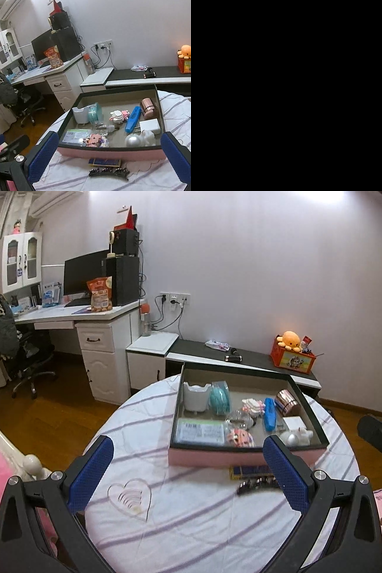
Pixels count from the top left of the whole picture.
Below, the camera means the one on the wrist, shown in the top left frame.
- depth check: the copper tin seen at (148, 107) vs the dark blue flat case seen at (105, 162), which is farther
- the copper tin
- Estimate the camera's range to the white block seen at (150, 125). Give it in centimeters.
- about 28.9 centimeters
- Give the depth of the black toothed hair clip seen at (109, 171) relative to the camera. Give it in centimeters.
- about 23.6 centimeters
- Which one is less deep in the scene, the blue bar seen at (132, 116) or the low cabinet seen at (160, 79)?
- the blue bar
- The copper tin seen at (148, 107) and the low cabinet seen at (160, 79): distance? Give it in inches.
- about 34.3 inches
